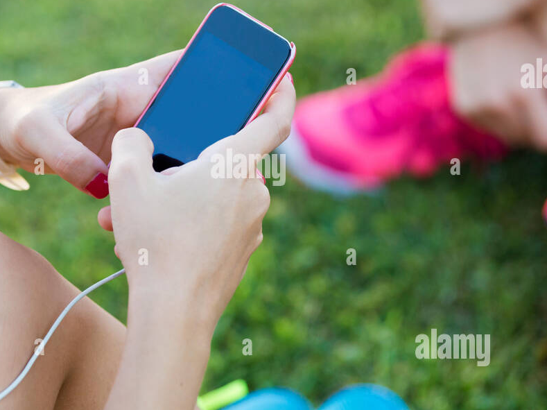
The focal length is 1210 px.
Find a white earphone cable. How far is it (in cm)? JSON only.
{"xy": [44, 343], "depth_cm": 76.0}
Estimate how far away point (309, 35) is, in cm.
151.2
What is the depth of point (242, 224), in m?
0.717
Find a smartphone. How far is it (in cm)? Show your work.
Pixel: (215, 84)
Edges: (154, 164), (265, 25)
Apparent size = √((265 − 154)² + (164 − 25)²) = 178 px
True size ≈ 12.0 cm
Depth = focal length × true size ÷ apparent size = 1210 × 12.0 ÷ 178 = 81.6 cm
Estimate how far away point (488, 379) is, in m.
1.028
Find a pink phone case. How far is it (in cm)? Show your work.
Pixel: (193, 38)
Edges: (148, 101), (294, 52)
Apparent size = √((294 − 148)² + (101 − 52)²) = 154 px
True size ≈ 10.3 cm
Depth = focal length × true size ÷ apparent size = 1210 × 10.3 ÷ 154 = 80.9 cm
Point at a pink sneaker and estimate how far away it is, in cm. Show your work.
Pixel: (383, 127)
Edges: (281, 152), (451, 109)
Apparent size = √((451 − 281)² + (152 − 109)²) = 175 px
True size ≈ 18.6 cm
Depth = focal length × true size ÷ apparent size = 1210 × 18.6 ÷ 175 = 128.6 cm
